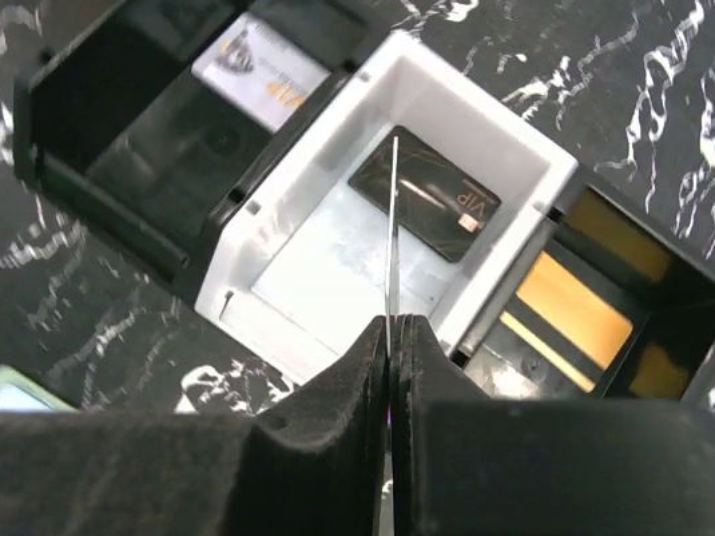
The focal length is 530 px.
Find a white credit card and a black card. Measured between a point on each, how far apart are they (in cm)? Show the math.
White credit card: at (251, 66), depth ≈ 33.7 cm
Black card: at (444, 206), depth ≈ 34.1 cm
Offset across the image ≈ 15.3 cm
Depth offset = 34.1 − 33.7 = 0.4 cm
Distance = √(offset across the image² + depth offset²) = √(15.3² + 0.4²) = 15.3 cm
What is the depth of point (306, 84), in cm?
34.0
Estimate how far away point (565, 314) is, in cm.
34.0
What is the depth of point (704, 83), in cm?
39.8
